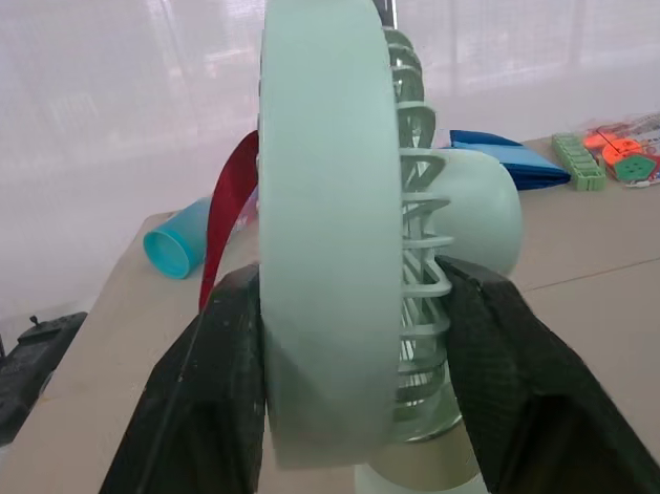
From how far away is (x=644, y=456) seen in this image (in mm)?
54

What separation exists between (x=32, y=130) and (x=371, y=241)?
0.824 meters

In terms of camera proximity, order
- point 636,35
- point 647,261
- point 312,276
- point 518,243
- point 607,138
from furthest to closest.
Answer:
point 636,35 > point 607,138 > point 647,261 > point 518,243 > point 312,276

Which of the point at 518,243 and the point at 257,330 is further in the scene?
the point at 518,243

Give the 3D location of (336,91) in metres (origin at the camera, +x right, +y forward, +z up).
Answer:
(0.001, 0.075, 0.028)

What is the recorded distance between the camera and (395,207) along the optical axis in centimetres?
6.9

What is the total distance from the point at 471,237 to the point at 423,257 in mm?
35

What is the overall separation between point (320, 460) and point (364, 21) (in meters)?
0.089

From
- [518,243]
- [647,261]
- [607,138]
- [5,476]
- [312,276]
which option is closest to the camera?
[312,276]

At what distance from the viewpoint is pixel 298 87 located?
0.074 meters

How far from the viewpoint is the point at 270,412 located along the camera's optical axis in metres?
0.075

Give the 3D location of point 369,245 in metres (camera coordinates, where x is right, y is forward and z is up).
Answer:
(0.007, 0.068, 0.000)

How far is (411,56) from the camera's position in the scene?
0.308 feet

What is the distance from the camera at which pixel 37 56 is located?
0.645m

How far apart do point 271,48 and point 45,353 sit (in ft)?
1.984

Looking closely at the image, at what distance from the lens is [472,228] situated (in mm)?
114

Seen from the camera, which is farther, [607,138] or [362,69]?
[607,138]

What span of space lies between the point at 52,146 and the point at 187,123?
0.231m

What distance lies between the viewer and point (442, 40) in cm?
72.9

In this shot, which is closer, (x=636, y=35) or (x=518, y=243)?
(x=518, y=243)

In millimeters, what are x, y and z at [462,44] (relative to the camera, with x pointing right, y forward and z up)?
(239, 737, 367)

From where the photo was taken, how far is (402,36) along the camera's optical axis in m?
0.096
